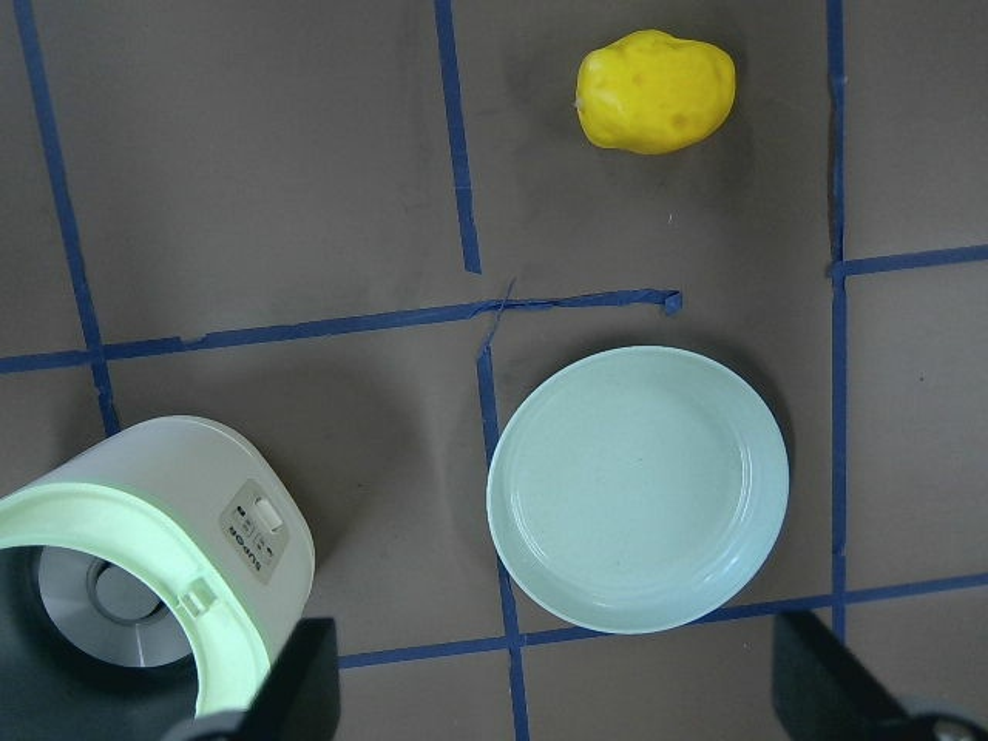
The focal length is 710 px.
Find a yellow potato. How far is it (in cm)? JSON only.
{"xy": [655, 91], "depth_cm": 38.7}
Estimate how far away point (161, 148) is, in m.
0.43
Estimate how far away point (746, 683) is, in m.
0.53
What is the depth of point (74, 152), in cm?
42.9
